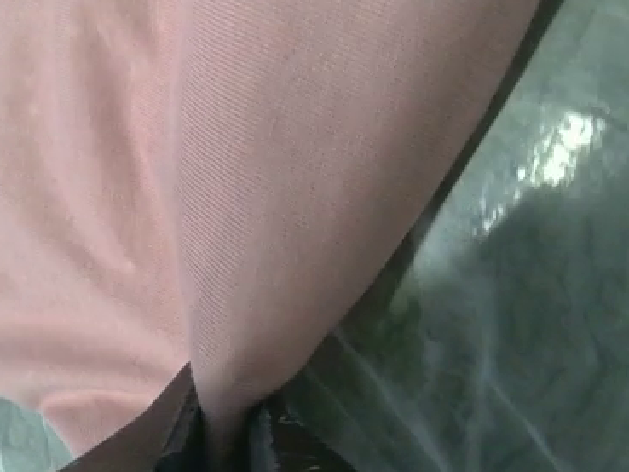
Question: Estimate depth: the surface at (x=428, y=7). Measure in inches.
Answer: 4.2 in

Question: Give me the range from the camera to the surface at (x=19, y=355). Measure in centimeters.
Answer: 16.9 cm

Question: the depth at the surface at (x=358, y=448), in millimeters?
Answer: 141 mm

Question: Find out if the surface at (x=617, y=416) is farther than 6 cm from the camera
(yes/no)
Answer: Yes

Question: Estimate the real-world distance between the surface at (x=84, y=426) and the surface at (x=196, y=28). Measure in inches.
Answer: 4.2 in

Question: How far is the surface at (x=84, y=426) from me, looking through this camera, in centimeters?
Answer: 16.7 cm

